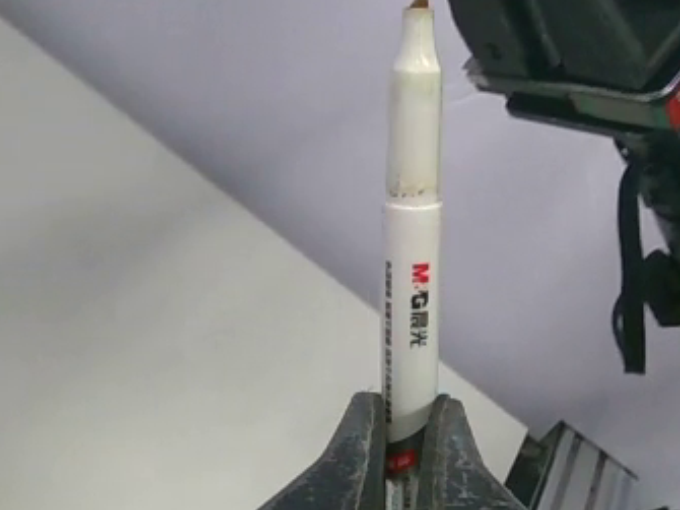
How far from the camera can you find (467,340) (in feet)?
2.412

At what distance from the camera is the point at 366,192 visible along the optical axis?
28.83 inches

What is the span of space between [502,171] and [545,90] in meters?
0.491

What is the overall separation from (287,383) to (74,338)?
0.150 metres

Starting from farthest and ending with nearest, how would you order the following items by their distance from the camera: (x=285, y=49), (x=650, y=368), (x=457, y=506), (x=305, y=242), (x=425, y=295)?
(x=305, y=242) > (x=285, y=49) > (x=650, y=368) > (x=425, y=295) > (x=457, y=506)

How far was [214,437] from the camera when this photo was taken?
0.518 m

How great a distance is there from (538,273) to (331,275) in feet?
0.661

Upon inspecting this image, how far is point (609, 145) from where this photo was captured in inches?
24.72

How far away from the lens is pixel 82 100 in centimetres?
76.3

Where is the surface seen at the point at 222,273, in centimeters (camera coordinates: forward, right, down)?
(66.2, -9.3, 1.6)

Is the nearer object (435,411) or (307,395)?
(435,411)

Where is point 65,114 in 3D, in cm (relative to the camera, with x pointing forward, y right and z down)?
(73.1, -23.2, -11.8)

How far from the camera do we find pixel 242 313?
0.633 metres

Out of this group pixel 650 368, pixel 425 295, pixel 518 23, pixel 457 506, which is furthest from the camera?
pixel 650 368

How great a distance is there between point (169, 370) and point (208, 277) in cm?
11.8

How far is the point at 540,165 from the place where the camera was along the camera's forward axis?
0.657m

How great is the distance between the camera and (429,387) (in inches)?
5.43

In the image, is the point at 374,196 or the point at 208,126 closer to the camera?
the point at 374,196

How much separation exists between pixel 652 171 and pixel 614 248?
0.437 meters

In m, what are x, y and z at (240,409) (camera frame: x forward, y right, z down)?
(0.549, -0.067, 0.106)

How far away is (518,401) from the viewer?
2.413 feet

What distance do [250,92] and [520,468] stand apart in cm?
41.3

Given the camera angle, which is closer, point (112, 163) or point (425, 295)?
point (425, 295)
